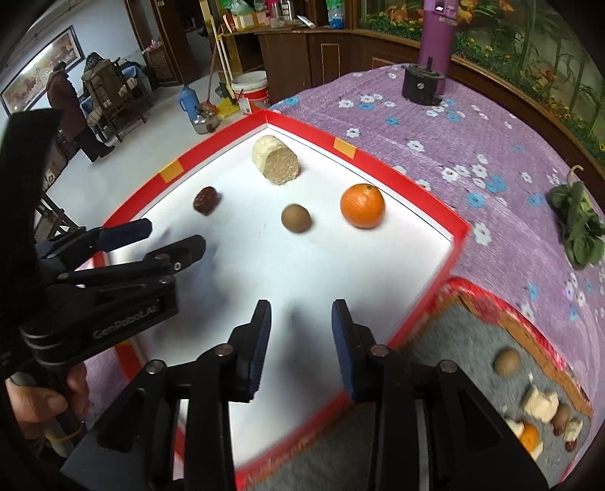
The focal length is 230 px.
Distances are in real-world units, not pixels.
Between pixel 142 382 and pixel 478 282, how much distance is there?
223 millimetres

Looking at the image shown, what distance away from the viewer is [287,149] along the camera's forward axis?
0.188 meters

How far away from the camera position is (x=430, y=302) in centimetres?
12.3

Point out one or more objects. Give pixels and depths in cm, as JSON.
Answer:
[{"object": "dark red date", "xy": [205, 200], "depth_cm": 19.3}, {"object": "small brown round fruit", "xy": [296, 218], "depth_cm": 17.1}]

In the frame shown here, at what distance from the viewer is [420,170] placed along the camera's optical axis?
0.704 feet

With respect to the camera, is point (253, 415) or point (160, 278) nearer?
point (160, 278)

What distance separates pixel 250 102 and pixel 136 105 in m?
1.844

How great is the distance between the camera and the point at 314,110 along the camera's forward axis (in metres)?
0.282

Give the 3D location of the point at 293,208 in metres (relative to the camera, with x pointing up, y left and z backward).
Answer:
(0.030, 0.005, -0.171)

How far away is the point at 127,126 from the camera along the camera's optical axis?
6.648ft

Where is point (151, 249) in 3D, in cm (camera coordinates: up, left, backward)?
(0.0, 14.2, -19.1)

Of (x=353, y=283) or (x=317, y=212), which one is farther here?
(x=317, y=212)

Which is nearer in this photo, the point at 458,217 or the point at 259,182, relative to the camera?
the point at 458,217

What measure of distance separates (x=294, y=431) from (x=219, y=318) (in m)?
0.095

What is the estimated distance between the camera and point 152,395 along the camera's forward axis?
51 millimetres

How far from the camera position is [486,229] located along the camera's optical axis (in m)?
0.173

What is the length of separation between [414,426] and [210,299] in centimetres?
15.4

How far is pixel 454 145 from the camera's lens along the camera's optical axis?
0.234 m
